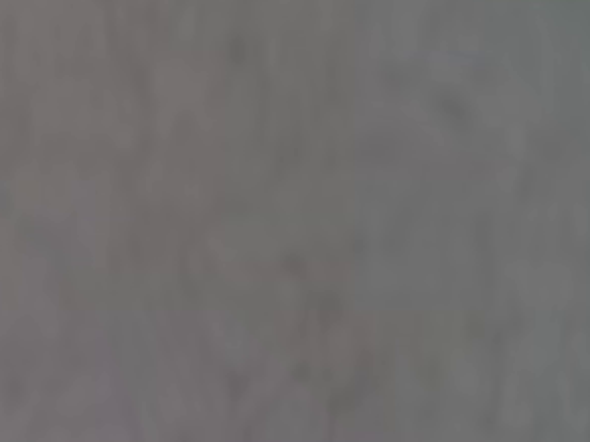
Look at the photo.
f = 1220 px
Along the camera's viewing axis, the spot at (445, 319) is 0.523 meters out.
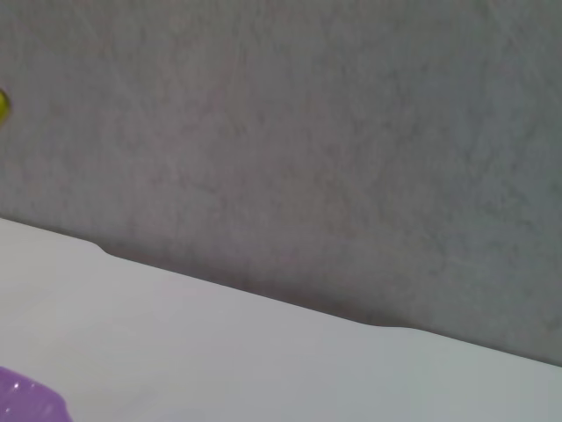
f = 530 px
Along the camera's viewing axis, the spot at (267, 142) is 0.588 meters out.
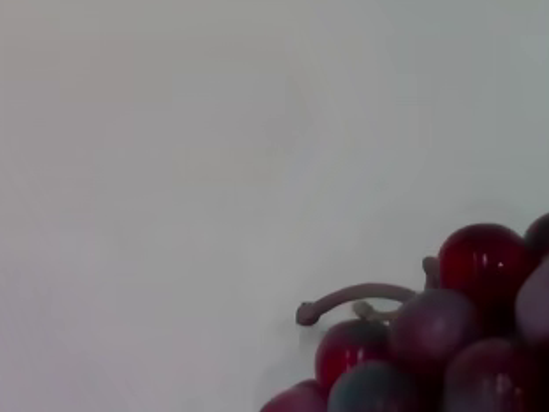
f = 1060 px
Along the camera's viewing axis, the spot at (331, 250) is 0.266 meters out.
